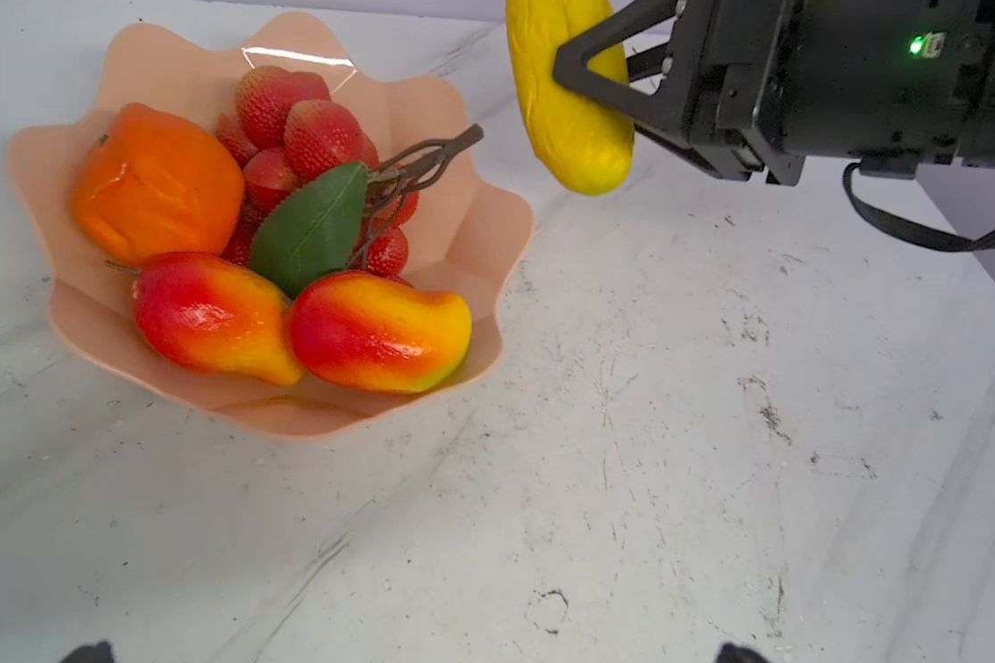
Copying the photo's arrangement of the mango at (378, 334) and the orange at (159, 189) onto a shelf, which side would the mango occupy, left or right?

Right

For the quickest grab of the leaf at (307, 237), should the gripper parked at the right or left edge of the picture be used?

Left

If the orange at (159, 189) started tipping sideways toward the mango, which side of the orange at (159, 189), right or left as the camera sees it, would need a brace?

Right

